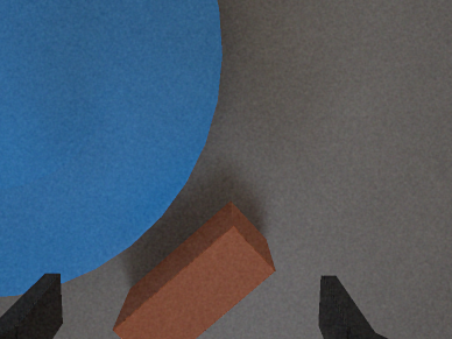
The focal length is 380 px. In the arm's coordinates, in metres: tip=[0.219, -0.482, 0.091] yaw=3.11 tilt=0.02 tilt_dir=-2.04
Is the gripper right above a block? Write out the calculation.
Block: pixel (193, 287)
Spot straight below the gripper: (195, 262)
Offset right in the image ≈ -0.001 m
Offset up in the image ≈ -0.011 m
Image right, in the arm's axes = (cos(yaw), sin(yaw)) = (cos(3.11), sin(3.11)) = (-1.000, 0.032)
Image up, in the arm's axes = (-sin(yaw), cos(yaw)) = (-0.032, -1.000)
Move = offset right * image right + offset up * image up = -0.001 * (-1.000, 0.032) + (-0.011) * (-0.032, -1.000) = (0.001, 0.011) m
New position = tip + move = (0.219, -0.482) + (0.001, 0.011) = (0.220, -0.471) m
Distance to move = sqrt(0.001^2 + 0.011^2) = 0.011 m
Lined up (within 0.02 m)? 0.011 < 0.02, so yes
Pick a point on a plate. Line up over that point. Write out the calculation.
Plate: pixel (20, 61)
Spot straight below the gripper: (195, 262)
Offset right in the image ≈ -0.084 m
Offset up in the image ≈ 0.084 m
Image right, in the arm's axes = (cos(yaw), sin(yaw)) = (cos(3.11), sin(3.11)) = (-1.000, 0.032)
Image up, in the arm's axes = (-sin(yaw), cos(yaw)) = (-0.032, -1.000)
Move = offset right * image right + offset up * image up = -0.084 * (-1.000, 0.032) + 0.084 * (-0.032, -1.000) = (0.081, -0.087) m
New position = tip + move = (0.219, -0.482) + (0.081, -0.087) = (0.300, -0.569) m
Distance to move = sqrt(0.081^2 + (-0.087)^2) = 0.119 m
Lined up before the move (within 0.02 m)? 0.119 >= 0.02, so no
